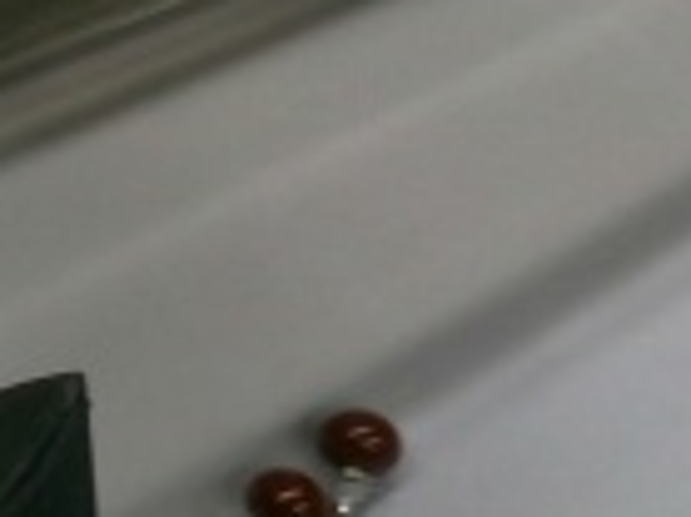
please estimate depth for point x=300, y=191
Depth: 176 millimetres.

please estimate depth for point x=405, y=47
Depth: 199 millimetres.

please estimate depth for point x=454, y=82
Depth: 195 millimetres.

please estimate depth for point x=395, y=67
Depth: 196 millimetres.

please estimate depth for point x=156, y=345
Depth: 156 millimetres.

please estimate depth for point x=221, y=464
Depth: 146 millimetres.

